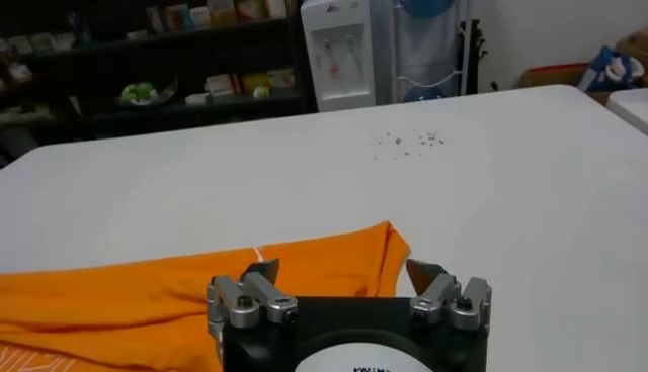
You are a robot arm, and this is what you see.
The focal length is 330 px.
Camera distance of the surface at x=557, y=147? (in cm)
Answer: 47.4 centimeters
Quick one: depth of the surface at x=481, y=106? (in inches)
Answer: 24.1 inches
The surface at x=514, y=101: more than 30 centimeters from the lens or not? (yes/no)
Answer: yes
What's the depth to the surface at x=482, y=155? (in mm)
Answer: 488 millimeters
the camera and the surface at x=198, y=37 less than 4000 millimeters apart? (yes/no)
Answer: yes
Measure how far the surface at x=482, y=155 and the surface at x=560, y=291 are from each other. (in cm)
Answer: 23.7 centimeters
